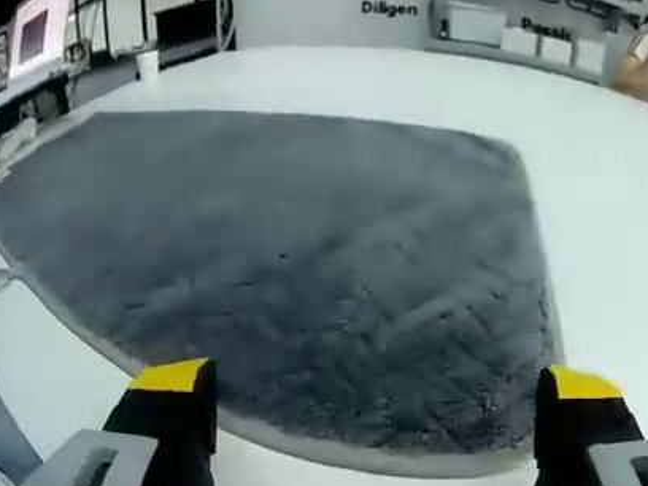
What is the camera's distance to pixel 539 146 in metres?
0.301

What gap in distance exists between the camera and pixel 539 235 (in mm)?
184

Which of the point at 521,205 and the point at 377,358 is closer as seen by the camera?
the point at 377,358

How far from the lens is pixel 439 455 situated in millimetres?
96

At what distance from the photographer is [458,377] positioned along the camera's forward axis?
120 mm

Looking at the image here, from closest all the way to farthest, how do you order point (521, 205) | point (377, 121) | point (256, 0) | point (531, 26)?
point (521, 205), point (377, 121), point (531, 26), point (256, 0)

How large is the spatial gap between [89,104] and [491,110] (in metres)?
0.924

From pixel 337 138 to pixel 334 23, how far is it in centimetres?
270.8

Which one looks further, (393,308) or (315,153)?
(315,153)

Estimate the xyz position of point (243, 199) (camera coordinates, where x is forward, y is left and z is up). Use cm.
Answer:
(23.6, 5.8, 3.0)

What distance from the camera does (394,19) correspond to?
2.213 m

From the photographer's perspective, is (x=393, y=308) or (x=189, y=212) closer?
(x=393, y=308)

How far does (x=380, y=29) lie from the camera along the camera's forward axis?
2305 millimetres

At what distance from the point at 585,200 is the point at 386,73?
49.1cm

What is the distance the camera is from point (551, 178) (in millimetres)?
247

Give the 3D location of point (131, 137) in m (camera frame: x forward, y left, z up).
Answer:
(0.380, 0.262, 0.133)

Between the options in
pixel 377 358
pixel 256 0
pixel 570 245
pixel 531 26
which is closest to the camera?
pixel 377 358

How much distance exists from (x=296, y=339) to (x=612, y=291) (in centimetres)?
17.8

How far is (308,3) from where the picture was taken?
7.686 ft

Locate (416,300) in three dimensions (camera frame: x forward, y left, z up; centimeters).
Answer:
(15.5, -4.4, -2.8)

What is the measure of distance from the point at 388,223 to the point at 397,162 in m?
0.087

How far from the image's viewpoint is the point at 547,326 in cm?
13.1

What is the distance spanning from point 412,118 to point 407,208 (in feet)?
0.659
